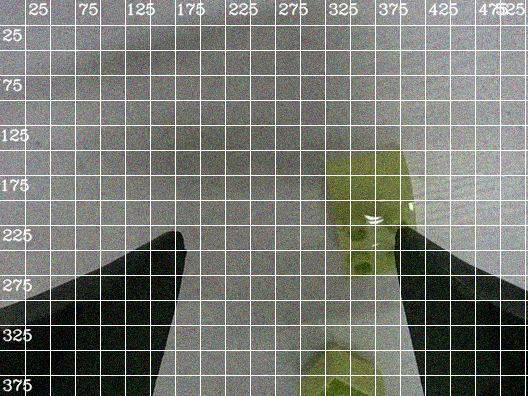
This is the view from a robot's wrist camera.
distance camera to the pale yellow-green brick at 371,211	16.4 centimeters.
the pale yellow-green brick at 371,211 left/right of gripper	Right.
